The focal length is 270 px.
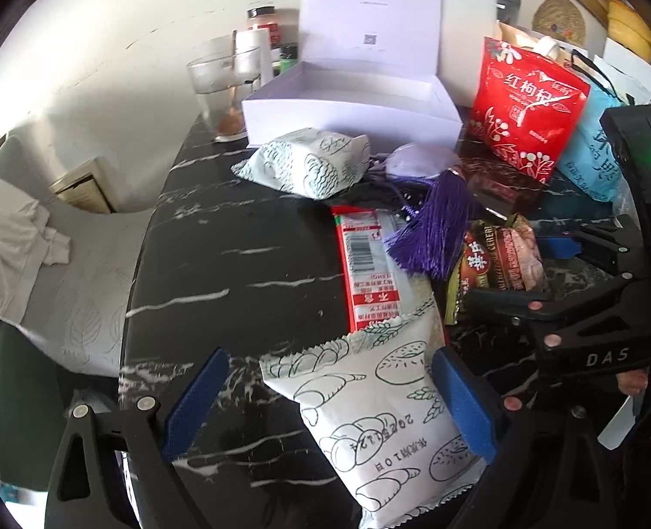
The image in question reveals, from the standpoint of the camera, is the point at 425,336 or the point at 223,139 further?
the point at 223,139

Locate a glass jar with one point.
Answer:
(216, 97)

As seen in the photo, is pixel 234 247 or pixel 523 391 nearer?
pixel 523 391

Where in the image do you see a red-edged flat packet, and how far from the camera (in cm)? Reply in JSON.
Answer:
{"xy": [369, 266], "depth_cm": 16.8}

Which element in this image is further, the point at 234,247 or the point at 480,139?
the point at 480,139

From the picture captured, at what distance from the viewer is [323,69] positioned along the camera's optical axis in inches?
14.26

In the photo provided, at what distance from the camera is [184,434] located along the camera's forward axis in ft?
0.215

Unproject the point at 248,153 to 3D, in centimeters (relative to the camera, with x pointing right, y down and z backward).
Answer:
(-8.6, -12.4, -27.0)

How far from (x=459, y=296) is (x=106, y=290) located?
70.9 centimetres

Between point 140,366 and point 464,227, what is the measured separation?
0.764 ft

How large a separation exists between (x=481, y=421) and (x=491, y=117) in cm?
35.9

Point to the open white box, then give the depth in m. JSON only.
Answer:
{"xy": [351, 105], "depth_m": 0.217}

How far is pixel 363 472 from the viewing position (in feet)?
0.251

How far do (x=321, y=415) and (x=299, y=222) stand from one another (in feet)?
0.482

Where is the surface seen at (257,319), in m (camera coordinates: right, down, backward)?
(-0.043, 0.034, -0.159)

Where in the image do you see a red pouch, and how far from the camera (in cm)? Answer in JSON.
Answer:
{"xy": [528, 118], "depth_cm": 21.6}

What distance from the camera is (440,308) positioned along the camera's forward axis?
158 millimetres

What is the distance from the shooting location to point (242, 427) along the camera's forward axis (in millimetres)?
121

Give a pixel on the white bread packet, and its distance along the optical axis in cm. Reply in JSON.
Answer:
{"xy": [377, 414], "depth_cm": 8.9}

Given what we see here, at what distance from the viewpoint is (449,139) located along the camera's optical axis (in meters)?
0.218

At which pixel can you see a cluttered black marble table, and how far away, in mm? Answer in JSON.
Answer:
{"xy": [230, 266], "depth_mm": 183}

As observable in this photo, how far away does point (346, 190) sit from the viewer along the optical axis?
0.599 ft

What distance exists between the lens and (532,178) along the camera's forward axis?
0.257 m
